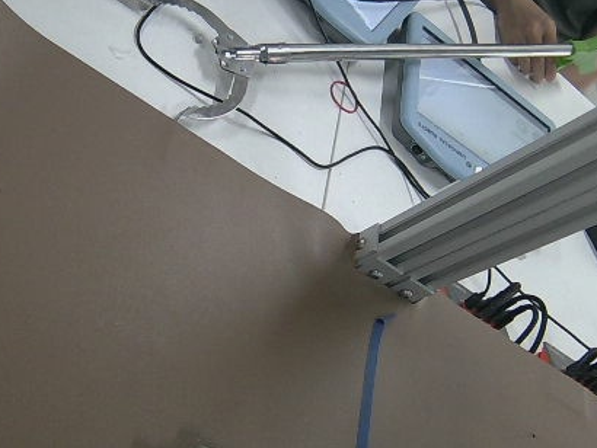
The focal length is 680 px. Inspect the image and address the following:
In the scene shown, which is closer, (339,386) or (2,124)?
(2,124)

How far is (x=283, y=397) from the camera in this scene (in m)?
0.42

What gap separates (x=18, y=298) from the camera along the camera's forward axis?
339 millimetres

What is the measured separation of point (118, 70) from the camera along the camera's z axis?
590 millimetres

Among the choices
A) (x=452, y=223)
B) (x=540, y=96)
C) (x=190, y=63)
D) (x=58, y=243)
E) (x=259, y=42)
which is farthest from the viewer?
(x=540, y=96)

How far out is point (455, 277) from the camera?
0.50 metres

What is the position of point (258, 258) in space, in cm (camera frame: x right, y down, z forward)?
(-2.7, 2.3, 45.9)

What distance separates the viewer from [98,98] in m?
0.43

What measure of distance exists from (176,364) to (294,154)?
13.91 inches

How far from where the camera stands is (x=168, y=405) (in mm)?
370

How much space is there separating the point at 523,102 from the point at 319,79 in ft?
1.26

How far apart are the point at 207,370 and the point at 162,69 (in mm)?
334

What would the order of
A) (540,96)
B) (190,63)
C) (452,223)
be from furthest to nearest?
1. (540,96)
2. (190,63)
3. (452,223)

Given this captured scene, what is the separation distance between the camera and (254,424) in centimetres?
40.2

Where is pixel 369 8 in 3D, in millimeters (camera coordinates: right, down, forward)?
(84, -261, 846)

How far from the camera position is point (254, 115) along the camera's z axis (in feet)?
2.23

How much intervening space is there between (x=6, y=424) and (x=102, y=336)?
0.07m

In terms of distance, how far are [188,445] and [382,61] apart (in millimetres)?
627

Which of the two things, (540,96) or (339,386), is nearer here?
(339,386)

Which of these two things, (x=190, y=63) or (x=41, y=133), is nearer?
(x=41, y=133)

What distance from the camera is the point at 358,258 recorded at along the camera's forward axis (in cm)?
50.9

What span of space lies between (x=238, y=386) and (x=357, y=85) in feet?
1.65

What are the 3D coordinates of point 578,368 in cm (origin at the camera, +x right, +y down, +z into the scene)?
(30.1, 15.7, 75.4)
